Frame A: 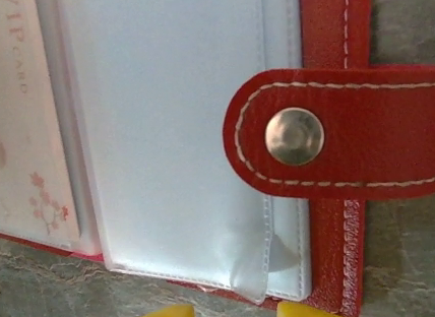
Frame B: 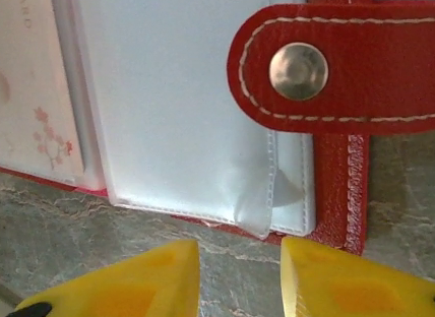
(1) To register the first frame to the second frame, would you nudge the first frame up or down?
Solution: up
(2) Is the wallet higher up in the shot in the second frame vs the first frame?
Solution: yes
